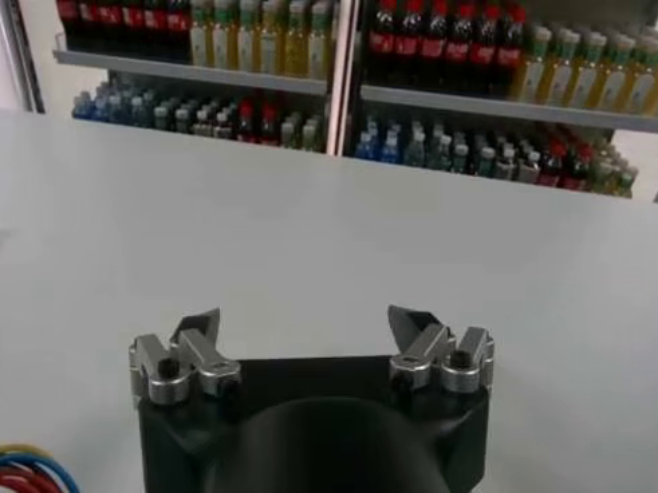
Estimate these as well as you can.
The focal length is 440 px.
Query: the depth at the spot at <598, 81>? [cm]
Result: Close to 129.2 centimeters.
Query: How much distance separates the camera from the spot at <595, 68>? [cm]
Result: I'd say 127.6 centimeters.
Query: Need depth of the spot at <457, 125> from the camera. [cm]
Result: It's 156.9 centimeters away.
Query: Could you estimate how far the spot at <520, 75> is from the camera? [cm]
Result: That's 130.9 centimeters.
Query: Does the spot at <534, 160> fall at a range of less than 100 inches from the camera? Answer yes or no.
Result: Yes
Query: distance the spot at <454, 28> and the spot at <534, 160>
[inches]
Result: Best guess: 18.4 inches.
